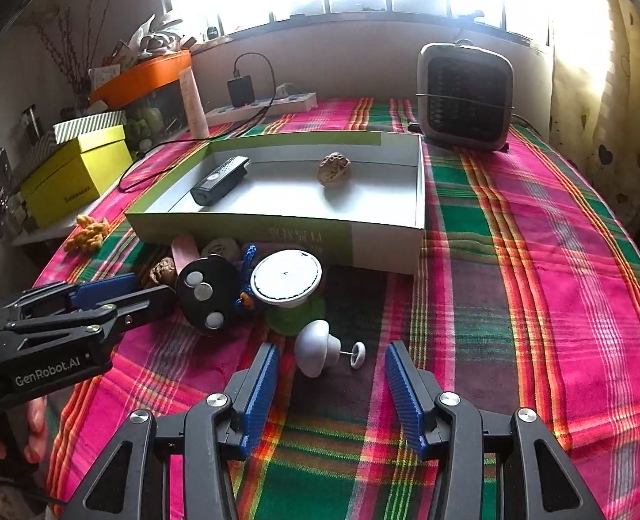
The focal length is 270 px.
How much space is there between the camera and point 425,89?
0.256 m

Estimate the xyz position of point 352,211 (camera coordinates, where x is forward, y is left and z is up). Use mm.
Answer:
(204, -24, 37)

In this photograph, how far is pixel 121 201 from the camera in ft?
1.032

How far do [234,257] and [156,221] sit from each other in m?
0.087

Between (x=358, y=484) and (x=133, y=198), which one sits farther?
(x=133, y=198)

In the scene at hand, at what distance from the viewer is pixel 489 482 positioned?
68 mm

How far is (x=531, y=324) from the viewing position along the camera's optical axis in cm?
11.7

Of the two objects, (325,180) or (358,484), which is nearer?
(358,484)

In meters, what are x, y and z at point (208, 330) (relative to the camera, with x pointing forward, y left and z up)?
(0.136, 0.061, -0.037)

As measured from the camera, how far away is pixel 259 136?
271 millimetres

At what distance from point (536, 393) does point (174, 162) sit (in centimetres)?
49.1

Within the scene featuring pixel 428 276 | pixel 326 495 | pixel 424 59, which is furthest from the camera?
pixel 424 59

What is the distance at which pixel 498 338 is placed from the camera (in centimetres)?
11.7

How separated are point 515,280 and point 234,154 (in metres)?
0.304

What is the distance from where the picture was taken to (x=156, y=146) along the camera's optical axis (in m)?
0.509

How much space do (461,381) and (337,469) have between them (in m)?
0.069

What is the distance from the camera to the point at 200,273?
0.475ft

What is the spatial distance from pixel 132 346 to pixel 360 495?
0.521ft

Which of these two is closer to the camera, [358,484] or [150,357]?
[358,484]

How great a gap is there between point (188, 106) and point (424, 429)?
0.535m

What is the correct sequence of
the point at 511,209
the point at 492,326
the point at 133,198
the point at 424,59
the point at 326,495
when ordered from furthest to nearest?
1. the point at 133,198
2. the point at 424,59
3. the point at 511,209
4. the point at 492,326
5. the point at 326,495

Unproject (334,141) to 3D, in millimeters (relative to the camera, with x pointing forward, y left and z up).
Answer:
(253, -14, 118)

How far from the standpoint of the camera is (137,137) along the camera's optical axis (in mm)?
513
